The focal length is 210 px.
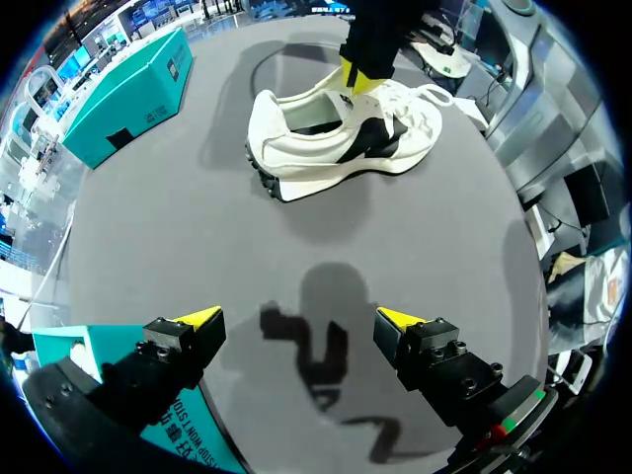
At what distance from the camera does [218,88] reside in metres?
0.335

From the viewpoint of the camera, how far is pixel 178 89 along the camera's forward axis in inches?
12.27

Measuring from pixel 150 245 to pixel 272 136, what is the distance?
0.749 feet

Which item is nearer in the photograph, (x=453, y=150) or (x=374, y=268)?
(x=374, y=268)

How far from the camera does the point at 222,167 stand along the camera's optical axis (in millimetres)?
269

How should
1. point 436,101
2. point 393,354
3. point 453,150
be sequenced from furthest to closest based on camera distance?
point 453,150
point 436,101
point 393,354

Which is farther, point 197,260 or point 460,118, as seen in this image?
point 460,118

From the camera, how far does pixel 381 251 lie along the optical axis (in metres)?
0.233

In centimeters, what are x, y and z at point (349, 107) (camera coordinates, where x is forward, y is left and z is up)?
(18.0, -4.0, 13.1)

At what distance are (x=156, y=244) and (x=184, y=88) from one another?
40.6 cm

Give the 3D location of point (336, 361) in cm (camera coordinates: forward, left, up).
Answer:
(19.7, -2.9, -13.6)

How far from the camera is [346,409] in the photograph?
177 mm

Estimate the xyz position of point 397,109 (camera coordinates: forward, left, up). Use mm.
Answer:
(201, -105, 153)

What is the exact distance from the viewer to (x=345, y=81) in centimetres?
17.5

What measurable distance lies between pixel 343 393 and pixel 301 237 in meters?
0.189

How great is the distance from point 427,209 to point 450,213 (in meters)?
0.042

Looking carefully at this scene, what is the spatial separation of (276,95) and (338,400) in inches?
18.69

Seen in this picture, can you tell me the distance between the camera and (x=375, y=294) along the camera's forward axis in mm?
218

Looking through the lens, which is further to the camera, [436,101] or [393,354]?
[436,101]

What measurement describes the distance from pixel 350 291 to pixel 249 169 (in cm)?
20.3

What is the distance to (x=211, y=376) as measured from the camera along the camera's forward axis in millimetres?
188

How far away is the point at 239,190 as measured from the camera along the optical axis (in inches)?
10.13

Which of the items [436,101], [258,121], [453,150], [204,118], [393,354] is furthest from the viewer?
[204,118]
